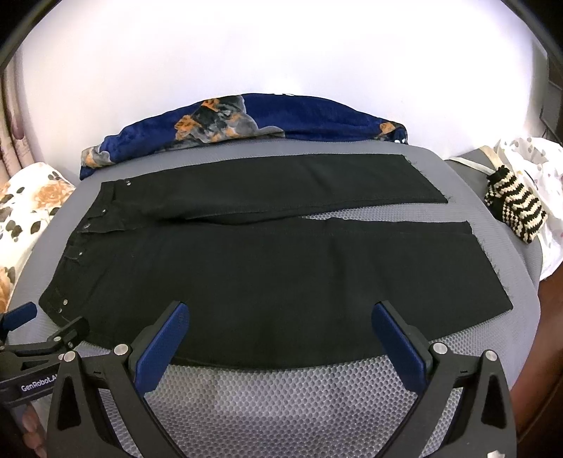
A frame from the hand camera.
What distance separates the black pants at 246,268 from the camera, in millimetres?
Approx. 260 millimetres
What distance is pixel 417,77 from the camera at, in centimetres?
Approx. 42.2 centimetres
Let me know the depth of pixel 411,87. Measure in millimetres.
Approx. 453 millimetres
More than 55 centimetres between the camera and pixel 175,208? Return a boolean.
False
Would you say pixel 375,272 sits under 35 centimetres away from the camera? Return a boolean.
True
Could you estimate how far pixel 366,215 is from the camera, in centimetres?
Approx. 32.2 centimetres
